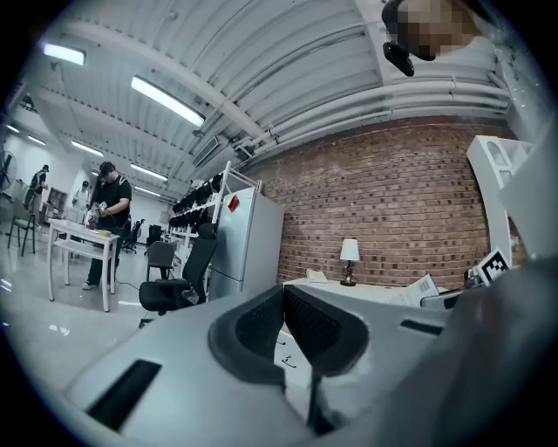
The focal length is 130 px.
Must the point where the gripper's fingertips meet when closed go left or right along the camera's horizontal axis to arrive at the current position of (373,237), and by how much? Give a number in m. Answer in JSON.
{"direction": "right", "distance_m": 0.809}

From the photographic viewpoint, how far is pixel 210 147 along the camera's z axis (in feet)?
6.817

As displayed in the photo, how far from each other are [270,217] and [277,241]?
28.2 centimetres

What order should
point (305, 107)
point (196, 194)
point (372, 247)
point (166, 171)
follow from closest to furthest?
point (372, 247) → point (305, 107) → point (196, 194) → point (166, 171)

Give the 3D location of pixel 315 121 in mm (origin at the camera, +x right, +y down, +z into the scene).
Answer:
(427, -1238, 1375)

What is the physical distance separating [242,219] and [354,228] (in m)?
1.029

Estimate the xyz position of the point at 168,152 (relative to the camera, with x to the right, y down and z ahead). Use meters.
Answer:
(-2.557, -1.583, 2.258)

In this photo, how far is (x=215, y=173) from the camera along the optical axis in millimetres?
2910

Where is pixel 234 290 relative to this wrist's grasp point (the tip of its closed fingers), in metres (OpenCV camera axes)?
(-0.402, 0.529, 0.896)

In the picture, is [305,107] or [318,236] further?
[305,107]

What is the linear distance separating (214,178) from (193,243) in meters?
1.099

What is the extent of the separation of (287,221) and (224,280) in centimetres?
95.8

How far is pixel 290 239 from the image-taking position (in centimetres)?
151.1

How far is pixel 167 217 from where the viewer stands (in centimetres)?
383.3

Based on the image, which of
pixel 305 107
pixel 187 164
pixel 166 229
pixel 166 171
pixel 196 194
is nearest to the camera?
pixel 305 107

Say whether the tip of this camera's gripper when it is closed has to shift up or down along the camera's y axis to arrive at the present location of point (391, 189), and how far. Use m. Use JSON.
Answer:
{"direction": "up", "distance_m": 0.348}

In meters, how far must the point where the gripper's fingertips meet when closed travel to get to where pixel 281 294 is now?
0.017

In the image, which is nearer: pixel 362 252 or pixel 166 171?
pixel 362 252

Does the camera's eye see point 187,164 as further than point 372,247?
Yes

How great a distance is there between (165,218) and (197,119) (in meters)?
4.020

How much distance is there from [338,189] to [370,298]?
3.471 feet

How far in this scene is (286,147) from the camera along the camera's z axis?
1949 millimetres

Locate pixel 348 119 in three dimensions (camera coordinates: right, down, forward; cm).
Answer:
(81.9, -124.3, 125.3)

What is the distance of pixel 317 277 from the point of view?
104.6cm

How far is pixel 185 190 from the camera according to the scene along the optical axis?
4079 mm

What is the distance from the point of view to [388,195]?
3.287 feet

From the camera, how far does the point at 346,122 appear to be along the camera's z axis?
124.2cm
